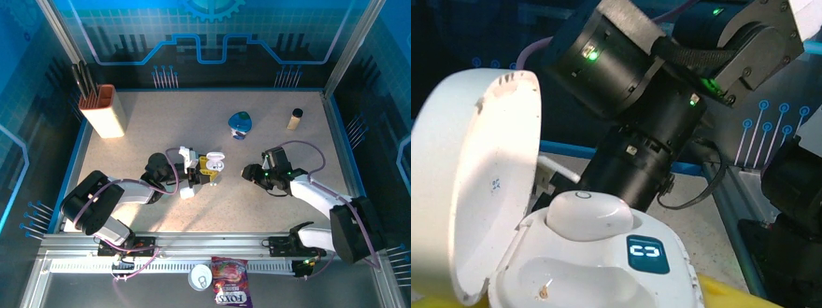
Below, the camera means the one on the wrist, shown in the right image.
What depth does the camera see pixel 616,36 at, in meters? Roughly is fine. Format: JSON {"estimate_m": 0.23}
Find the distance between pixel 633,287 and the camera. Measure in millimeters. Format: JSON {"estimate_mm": 64}
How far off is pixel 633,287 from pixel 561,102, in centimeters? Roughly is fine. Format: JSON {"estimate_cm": 65}
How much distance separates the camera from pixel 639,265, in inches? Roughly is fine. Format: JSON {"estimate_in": 3}
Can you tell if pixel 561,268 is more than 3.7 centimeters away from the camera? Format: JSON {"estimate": true}
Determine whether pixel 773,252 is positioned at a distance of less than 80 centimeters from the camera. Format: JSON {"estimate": true}
